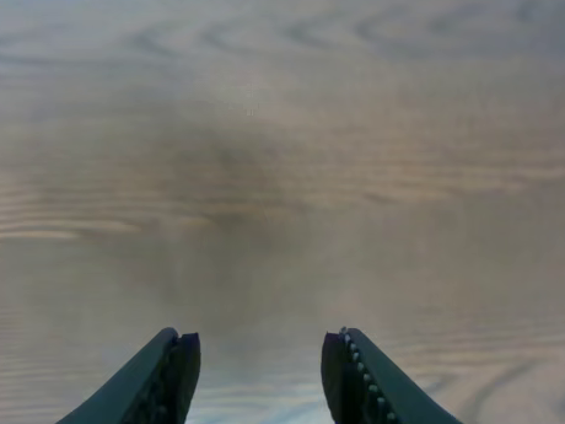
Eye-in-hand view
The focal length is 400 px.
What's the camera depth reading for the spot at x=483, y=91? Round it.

52 cm

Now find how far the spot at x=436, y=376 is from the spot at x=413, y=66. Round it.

37 cm

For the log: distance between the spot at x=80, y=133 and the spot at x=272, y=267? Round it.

26 cm

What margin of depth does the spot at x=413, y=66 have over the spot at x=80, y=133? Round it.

9 cm

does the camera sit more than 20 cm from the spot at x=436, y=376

Yes

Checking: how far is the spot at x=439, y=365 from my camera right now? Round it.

38 cm

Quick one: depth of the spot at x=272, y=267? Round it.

40 cm

